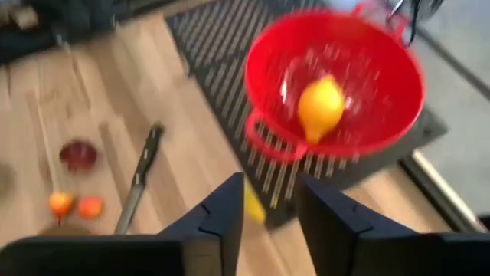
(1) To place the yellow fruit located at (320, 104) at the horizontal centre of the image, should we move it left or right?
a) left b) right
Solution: a)
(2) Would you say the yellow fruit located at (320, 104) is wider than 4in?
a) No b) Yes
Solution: a)
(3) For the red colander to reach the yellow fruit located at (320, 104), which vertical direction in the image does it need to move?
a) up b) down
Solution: b)
